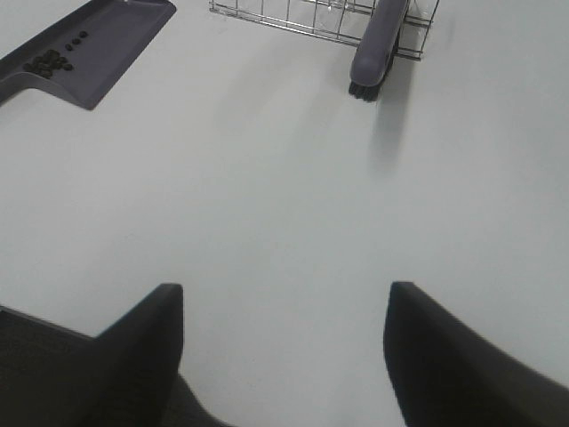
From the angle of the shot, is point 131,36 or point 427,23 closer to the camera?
point 131,36

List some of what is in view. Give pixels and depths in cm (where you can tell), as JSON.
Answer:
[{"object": "brush", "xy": [378, 49], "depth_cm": 40.7}, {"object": "wire rack", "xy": [293, 18]}]

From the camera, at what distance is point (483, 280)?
396 mm

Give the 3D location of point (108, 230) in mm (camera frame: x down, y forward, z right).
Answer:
(29, 400, -157)

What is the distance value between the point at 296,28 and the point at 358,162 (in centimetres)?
24.8

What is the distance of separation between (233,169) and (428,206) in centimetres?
19.8

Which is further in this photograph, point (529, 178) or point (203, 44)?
point (203, 44)

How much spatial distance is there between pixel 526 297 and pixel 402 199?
0.137m

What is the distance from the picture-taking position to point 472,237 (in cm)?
42.2

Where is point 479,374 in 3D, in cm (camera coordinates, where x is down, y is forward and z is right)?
(3.0, 7.6, 3.3)

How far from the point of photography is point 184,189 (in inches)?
17.06

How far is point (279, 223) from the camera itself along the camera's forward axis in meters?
0.417

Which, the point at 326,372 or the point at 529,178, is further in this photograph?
the point at 529,178

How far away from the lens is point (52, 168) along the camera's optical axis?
438 mm

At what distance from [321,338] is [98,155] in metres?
0.284

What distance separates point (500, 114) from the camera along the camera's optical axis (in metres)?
0.531

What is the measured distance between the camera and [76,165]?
442mm

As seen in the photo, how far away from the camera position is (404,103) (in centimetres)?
53.2
